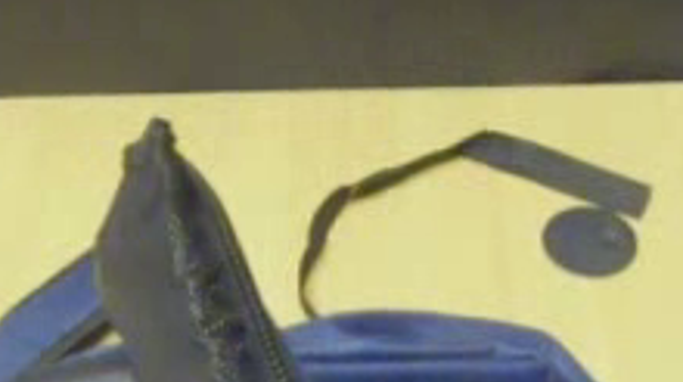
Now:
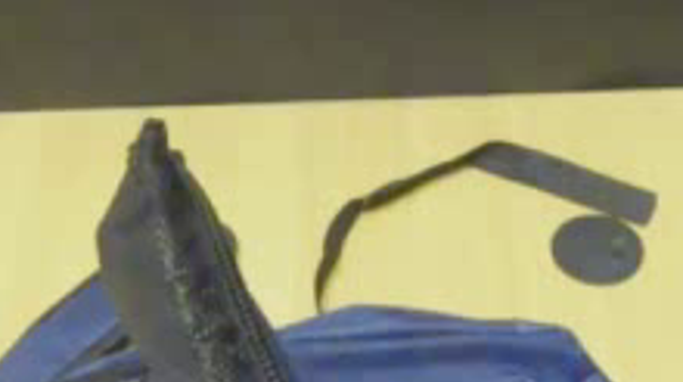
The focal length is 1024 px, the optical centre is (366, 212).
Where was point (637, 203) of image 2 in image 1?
[631, 195]
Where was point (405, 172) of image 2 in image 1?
[394, 161]
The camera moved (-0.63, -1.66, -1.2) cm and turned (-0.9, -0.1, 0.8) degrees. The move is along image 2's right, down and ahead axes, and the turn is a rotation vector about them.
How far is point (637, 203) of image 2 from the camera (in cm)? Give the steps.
Match in image 1: (631, 195)
Lens distortion: small
With the camera's turn undone = (631, 195) rotated by (0.9, 0.1, -0.8) degrees = (633, 175)
Shift in y = 175 - 203 = -28 px
Pixels from centre = 175 - 212 = -37 px
Depth = (focal length · move down - pixels from centre · move ahead) / shift = (1024 · (-1.66) - (-37) · (-1.2)) / (-28) = (-1699.84 - 44.4) / (-28) = -1744.24 / (-28) = 62.3 cm
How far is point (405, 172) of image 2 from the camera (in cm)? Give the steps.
Match in image 1: (394, 161)
Lens distortion: too large to triangulate
Estimated depth ≈ 65.0 cm
